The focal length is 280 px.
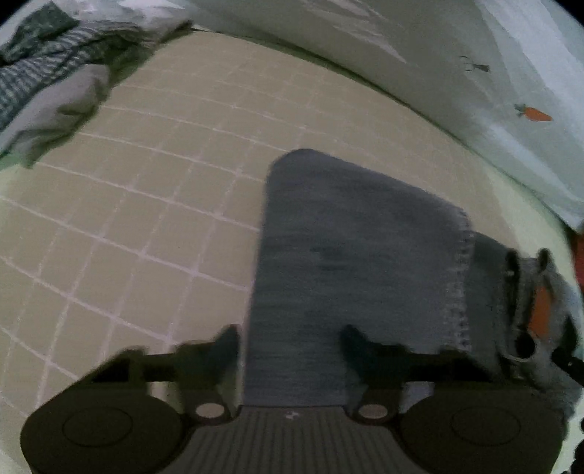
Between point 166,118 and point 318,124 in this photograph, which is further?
point 318,124

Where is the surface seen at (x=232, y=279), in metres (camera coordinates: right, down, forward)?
(-0.039, 0.027, 0.173)

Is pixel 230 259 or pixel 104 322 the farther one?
pixel 230 259

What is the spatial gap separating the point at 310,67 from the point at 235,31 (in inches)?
6.10

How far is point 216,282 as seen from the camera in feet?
0.555

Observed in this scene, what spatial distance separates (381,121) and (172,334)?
0.351 m

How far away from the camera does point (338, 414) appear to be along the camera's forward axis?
54 millimetres

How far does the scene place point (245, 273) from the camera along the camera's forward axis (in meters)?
0.178

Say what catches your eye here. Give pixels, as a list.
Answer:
- jeans [347, 237]

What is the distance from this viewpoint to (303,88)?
32.6cm

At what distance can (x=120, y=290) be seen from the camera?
14.6 centimetres

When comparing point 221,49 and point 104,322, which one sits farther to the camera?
point 221,49

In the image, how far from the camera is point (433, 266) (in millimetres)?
190

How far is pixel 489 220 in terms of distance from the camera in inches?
12.20

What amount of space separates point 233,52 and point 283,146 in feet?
0.763

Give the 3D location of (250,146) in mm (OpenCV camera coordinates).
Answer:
(-37, -83, 239)

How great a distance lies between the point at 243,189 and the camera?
8.35 inches

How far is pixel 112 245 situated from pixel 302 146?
19.1 centimetres
